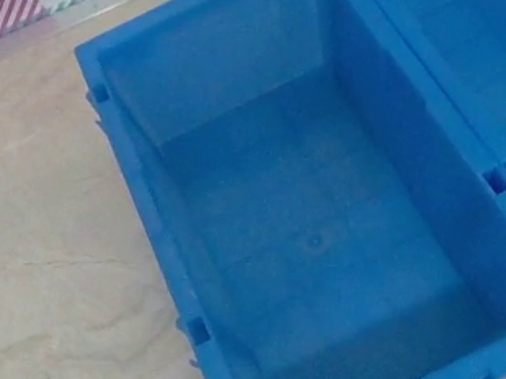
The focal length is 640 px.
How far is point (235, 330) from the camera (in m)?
0.354
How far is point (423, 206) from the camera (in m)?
0.371
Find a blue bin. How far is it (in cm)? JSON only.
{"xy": [361, 265], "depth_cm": 37.7}
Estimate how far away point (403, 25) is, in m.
0.316
